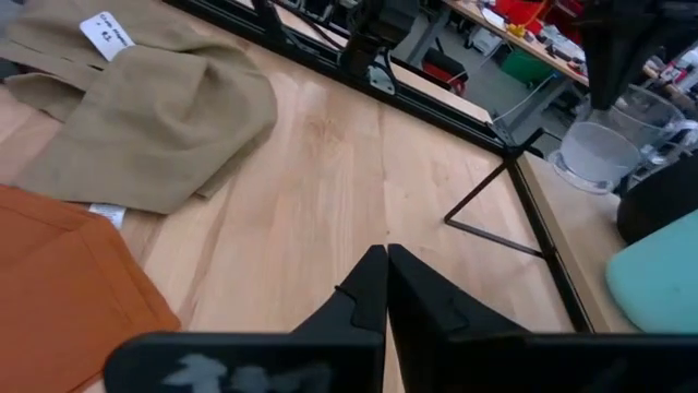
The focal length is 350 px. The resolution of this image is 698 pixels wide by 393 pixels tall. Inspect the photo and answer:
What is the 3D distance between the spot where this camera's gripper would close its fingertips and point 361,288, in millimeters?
36

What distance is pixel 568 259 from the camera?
12.35 inches

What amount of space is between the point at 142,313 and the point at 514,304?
1.394 ft

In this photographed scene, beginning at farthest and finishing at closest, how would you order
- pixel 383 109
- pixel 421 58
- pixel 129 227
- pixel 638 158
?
pixel 421 58
pixel 383 109
pixel 638 158
pixel 129 227

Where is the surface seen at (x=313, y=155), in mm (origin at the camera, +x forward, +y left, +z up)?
(464, 49, 55)

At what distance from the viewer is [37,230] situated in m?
0.257

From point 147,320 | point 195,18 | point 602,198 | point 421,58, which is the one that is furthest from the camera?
point 421,58

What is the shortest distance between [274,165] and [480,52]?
171.86 inches

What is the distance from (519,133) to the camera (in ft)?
10.313

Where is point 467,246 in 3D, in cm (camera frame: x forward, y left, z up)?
(49.3, -16.4, -6.8)

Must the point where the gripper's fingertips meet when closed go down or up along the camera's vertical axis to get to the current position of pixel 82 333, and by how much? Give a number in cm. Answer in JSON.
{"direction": "down", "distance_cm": 7.1}

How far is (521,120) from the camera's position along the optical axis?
3.017 meters

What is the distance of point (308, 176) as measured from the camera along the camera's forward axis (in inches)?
17.14

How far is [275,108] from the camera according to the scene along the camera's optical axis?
1.484 feet

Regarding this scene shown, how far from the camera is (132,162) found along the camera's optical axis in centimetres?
32.4

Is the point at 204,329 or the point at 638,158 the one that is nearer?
the point at 204,329

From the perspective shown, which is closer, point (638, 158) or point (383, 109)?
point (638, 158)

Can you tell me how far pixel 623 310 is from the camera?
28.4cm

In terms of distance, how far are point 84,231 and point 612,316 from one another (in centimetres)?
41.5

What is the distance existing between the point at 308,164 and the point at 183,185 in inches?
6.41

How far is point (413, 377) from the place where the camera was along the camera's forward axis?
0.076m

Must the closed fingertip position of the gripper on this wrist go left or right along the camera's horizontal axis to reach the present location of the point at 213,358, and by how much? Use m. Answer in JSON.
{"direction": "left", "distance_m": 0.024}

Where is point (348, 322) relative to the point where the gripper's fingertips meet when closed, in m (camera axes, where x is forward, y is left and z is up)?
(-0.049, 0.011, -0.003)

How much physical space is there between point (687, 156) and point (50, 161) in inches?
23.07

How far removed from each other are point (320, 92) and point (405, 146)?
0.165 m

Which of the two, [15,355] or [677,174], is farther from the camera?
[677,174]

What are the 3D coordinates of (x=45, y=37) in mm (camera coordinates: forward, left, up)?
(366, 321, 168)
